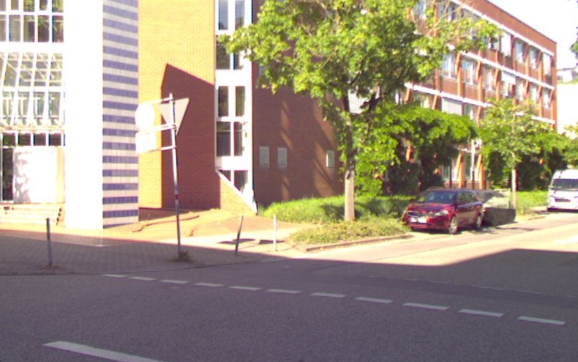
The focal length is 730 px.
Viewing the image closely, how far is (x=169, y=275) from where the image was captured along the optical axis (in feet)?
44.3

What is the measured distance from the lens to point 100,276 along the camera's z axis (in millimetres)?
13067

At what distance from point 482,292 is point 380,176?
26.4 metres

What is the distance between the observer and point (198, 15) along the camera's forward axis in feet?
92.1

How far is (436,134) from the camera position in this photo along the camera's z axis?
133 ft

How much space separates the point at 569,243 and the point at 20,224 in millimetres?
17183

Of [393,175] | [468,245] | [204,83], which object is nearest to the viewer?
[468,245]

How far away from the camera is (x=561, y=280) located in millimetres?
13569

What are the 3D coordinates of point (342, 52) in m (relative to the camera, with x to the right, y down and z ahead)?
(1.31, -3.19, 18.91)

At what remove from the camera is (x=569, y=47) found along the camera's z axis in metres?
16.2

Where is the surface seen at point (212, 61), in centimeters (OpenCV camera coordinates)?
(-300, -453, 2820)

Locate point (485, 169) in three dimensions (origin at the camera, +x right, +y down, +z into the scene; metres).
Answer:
(14.72, -0.89, 58.20)

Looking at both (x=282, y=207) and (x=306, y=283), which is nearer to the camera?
(x=306, y=283)

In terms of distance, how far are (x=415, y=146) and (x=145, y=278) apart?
34.8m

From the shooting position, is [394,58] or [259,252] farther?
[394,58]

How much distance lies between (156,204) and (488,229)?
1301 cm

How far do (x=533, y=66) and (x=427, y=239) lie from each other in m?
53.6

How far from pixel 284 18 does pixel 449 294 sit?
13.5 meters

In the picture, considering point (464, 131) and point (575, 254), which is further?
point (464, 131)

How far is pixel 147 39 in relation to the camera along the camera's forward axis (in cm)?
2759

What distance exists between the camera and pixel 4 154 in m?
30.9

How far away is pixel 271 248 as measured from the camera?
18.7m

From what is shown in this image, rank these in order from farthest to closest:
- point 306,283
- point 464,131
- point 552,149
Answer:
point 552,149 → point 464,131 → point 306,283
